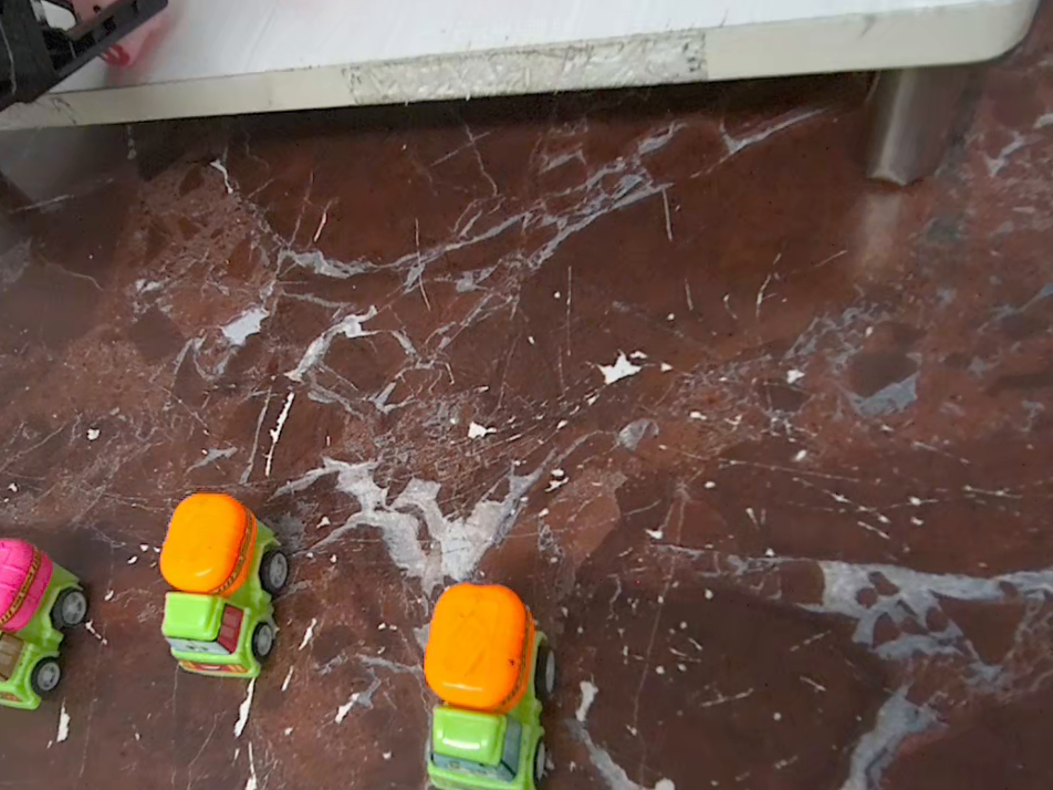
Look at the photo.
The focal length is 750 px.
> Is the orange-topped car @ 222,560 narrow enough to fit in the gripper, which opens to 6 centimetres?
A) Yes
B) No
A)
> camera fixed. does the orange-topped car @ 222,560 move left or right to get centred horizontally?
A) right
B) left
A)
